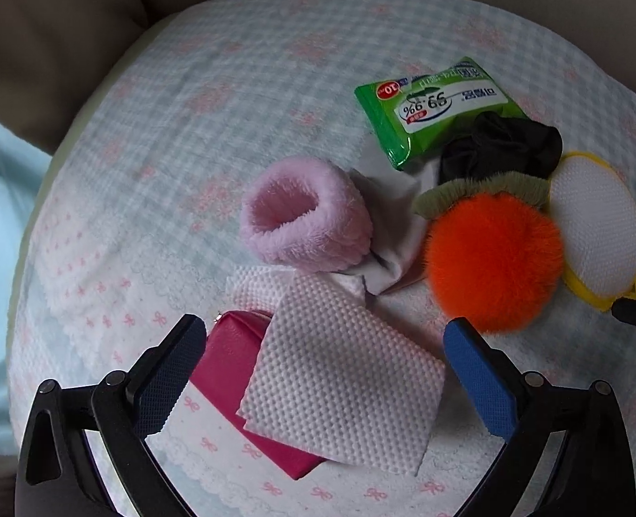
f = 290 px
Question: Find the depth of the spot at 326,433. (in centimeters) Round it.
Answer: 11

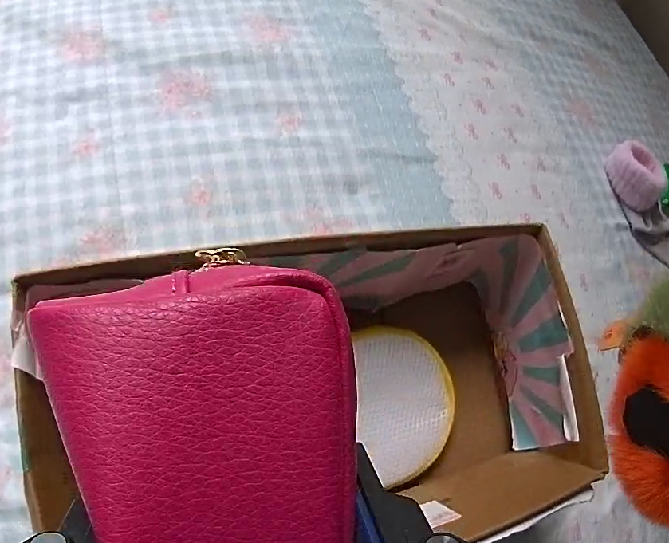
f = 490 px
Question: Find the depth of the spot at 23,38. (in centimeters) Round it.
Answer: 35

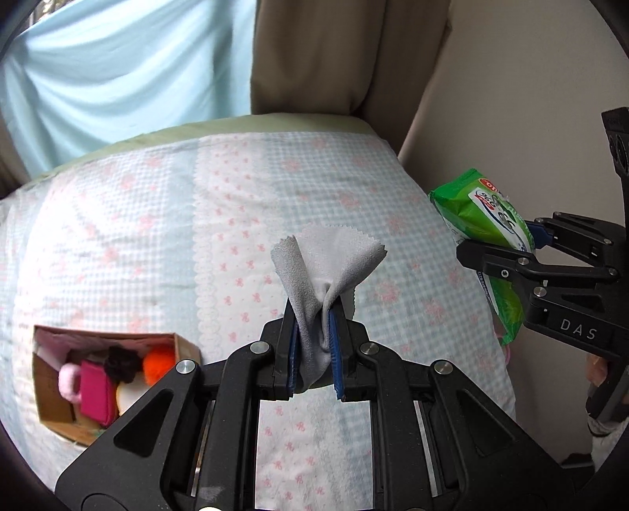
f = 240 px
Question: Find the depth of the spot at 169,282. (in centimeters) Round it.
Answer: 36

